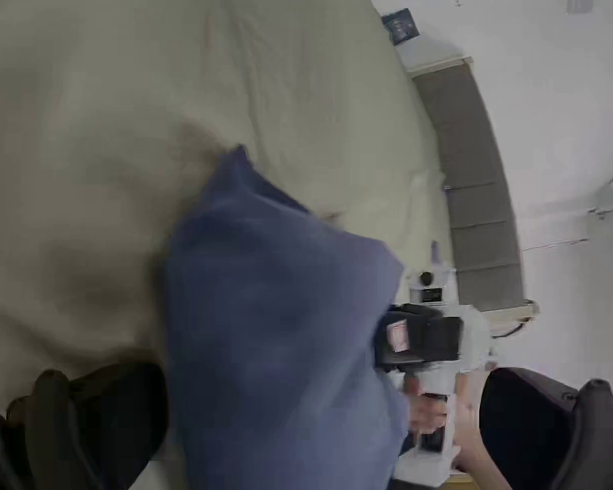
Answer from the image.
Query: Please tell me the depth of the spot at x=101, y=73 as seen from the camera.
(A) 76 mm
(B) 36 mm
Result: (A) 76 mm
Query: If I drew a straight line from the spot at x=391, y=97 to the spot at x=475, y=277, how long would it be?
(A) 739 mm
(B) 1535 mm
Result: (A) 739 mm
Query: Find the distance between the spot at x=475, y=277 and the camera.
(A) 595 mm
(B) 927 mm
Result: (B) 927 mm
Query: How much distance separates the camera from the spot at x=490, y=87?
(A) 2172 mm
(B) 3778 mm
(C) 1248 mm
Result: (C) 1248 mm
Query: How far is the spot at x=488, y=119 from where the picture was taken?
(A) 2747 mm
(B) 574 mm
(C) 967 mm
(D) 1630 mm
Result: (C) 967 mm
